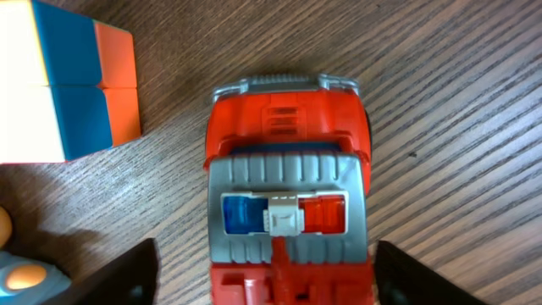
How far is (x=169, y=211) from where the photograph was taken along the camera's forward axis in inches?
5.79

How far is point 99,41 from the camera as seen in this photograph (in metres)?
0.105

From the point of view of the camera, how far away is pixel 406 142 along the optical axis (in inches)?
5.07

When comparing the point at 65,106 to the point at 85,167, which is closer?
the point at 65,106

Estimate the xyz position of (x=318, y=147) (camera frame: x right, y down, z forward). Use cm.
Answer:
(1.6, -0.1, 8.8)

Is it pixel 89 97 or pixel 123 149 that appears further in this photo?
pixel 123 149

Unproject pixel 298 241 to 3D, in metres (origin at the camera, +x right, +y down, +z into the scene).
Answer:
(0.009, 0.027, 0.082)

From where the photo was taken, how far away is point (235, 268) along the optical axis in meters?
0.085

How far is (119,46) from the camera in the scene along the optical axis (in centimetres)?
11.8

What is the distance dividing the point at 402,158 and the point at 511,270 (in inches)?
3.32

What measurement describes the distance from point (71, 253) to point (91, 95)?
11.1 centimetres

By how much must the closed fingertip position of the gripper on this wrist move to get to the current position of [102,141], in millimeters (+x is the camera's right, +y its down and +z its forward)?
(-65, -39, 13)

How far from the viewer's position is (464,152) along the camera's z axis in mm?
128

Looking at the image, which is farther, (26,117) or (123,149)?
(123,149)

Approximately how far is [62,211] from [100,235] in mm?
25

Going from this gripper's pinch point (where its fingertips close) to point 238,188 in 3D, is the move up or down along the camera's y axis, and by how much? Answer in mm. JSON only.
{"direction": "up", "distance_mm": 24}

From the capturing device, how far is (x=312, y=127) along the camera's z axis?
0.288 feet

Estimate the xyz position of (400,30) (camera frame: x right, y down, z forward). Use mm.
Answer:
(57, -52, 118)

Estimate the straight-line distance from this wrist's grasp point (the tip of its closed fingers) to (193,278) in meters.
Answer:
0.083

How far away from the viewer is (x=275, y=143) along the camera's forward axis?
0.292 ft

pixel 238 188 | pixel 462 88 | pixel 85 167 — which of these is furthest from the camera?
pixel 85 167

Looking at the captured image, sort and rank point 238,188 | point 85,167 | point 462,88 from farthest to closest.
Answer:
1. point 85,167
2. point 462,88
3. point 238,188

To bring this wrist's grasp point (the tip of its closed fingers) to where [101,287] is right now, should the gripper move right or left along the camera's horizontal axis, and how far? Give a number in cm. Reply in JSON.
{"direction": "left", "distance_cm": 3.8}

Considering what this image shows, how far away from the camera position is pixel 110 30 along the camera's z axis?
0.364 feet

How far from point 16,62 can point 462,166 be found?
17.8 centimetres

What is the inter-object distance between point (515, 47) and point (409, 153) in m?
0.061
